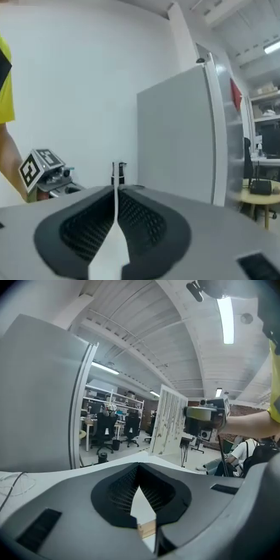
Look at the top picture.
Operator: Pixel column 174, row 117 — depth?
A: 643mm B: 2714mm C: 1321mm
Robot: A
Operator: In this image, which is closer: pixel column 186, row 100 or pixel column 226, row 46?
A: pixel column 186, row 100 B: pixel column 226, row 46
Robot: A
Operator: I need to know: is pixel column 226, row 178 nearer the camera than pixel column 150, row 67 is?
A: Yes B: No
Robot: A
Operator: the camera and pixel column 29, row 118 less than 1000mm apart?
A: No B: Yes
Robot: B
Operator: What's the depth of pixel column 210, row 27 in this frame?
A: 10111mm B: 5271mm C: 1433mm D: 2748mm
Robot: C
